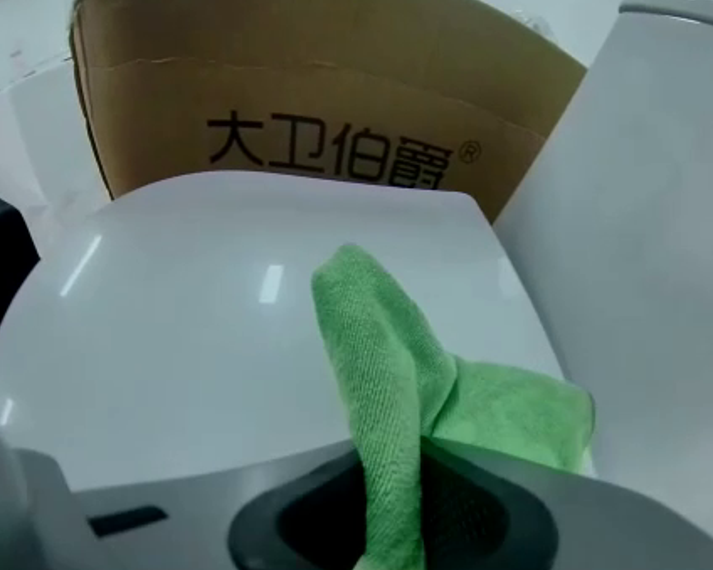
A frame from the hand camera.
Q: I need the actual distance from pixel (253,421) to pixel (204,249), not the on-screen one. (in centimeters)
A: It's about 13.5 cm.
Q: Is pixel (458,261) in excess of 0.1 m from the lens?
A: yes
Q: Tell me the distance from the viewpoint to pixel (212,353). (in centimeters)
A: The depth is 13.7 cm.
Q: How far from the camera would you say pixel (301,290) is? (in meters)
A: About 0.176 m from the camera.
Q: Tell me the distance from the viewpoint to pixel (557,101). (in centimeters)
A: It's roughly 24.4 cm from the lens.
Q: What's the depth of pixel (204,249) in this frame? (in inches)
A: 7.4 in, roughly.
